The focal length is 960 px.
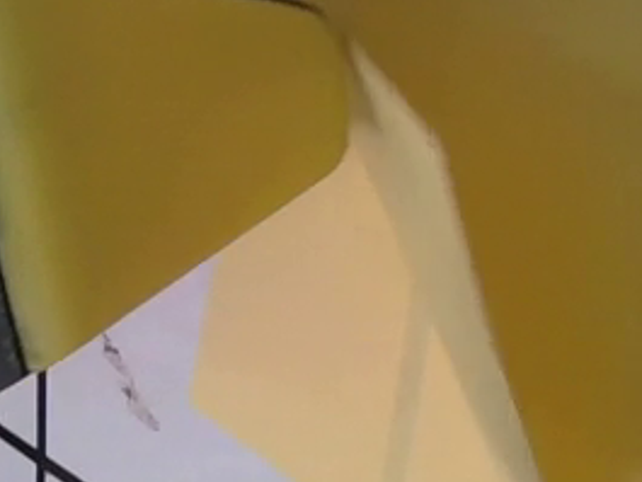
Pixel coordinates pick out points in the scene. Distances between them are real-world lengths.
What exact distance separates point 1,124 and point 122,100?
1.0cm

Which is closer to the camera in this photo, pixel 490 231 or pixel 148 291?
pixel 148 291

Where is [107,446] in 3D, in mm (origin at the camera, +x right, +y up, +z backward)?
(-46, -44, -200)

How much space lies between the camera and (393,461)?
0.148 metres

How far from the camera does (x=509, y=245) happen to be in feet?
0.433

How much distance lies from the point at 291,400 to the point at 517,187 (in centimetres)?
5.6

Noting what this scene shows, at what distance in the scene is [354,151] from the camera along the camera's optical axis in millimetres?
147

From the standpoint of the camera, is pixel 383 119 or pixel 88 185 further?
pixel 383 119

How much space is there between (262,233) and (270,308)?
1.3cm

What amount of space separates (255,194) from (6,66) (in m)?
0.026

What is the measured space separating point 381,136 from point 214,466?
0.072 metres

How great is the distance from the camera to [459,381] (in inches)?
5.48

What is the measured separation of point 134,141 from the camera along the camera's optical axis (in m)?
0.080

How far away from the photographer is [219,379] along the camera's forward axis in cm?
17.4

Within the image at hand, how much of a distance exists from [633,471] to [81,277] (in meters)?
0.079

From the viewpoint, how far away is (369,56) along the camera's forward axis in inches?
5.68

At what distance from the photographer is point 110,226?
7.9 cm

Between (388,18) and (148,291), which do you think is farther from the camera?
(388,18)

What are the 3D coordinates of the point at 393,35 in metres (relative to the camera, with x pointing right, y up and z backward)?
(0.010, 0.029, -0.141)

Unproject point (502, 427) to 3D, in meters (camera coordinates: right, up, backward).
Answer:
(0.025, -0.026, -0.135)

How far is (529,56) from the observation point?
0.418 ft
